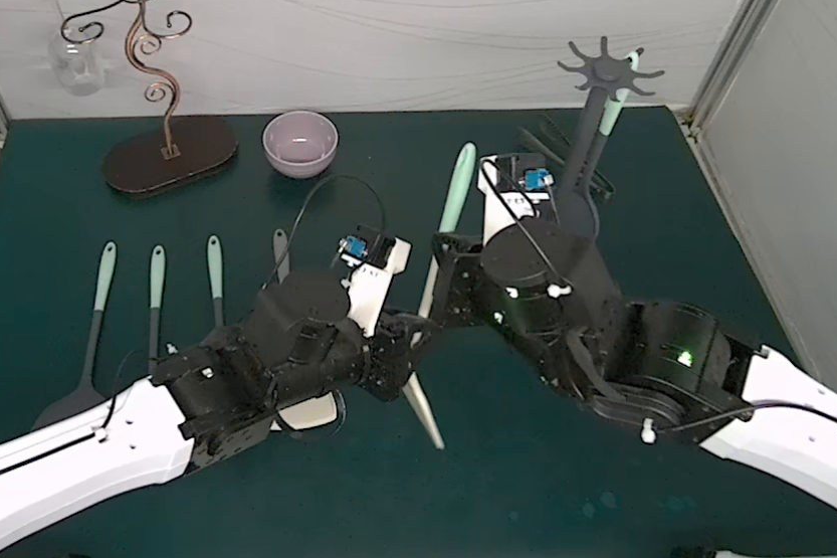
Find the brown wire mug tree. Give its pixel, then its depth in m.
(183, 155), 1.159 m
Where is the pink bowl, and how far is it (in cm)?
(300, 145), 114.3 cm
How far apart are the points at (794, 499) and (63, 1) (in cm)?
89.9
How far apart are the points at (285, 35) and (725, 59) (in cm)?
69.3
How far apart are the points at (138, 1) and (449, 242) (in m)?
0.540
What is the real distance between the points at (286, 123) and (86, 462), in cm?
71.4
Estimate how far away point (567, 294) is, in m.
0.460
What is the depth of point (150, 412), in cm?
52.7
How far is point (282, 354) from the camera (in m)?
0.557
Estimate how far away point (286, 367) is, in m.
0.568
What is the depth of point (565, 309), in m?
0.469
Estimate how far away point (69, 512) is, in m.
0.492
